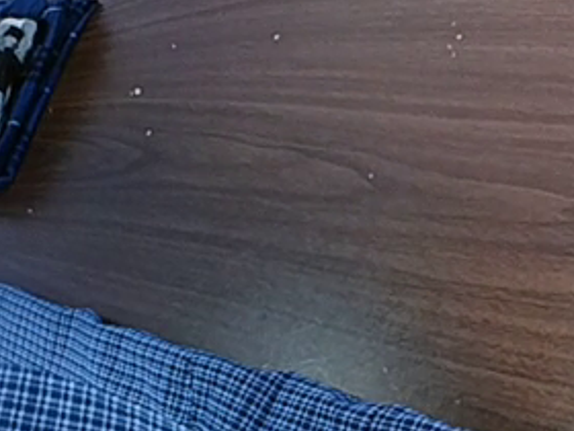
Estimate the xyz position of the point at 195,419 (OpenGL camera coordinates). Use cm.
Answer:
(-4.9, -10.8, -35.8)

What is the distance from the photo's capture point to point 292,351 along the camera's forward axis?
1.203 ft

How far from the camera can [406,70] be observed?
407 mm

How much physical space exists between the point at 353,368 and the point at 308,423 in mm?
40

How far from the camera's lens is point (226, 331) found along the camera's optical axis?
1.307ft

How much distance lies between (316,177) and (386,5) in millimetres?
129

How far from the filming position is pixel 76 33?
66.2 centimetres

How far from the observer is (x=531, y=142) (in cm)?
34.0

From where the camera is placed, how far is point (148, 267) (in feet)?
1.51

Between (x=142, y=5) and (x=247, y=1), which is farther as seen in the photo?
(x=142, y=5)

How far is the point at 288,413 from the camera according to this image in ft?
1.07

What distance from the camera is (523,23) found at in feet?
1.23

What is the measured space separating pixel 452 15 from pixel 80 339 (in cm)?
31.6

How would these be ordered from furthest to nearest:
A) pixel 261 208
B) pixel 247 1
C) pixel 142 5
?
1. pixel 142 5
2. pixel 247 1
3. pixel 261 208

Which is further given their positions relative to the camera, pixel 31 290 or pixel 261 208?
pixel 31 290

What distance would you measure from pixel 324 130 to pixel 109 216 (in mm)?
186

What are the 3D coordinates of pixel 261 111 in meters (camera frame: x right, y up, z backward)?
(-0.017, 0.069, -0.462)

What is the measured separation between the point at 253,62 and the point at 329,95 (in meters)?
0.08

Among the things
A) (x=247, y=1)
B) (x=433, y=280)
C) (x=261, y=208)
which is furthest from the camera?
(x=247, y=1)

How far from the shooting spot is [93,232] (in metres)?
0.51

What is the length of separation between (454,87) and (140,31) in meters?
0.33

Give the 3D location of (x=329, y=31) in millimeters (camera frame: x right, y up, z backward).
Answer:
(29, 124, -460)

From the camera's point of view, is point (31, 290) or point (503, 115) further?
point (31, 290)
